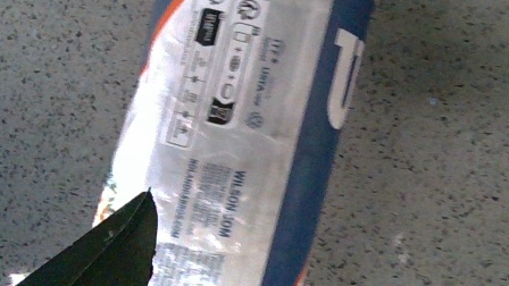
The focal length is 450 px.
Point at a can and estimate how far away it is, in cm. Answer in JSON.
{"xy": [238, 111], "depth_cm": 12.9}
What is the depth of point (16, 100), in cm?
21.6
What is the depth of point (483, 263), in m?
0.179
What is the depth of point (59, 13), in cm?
21.4
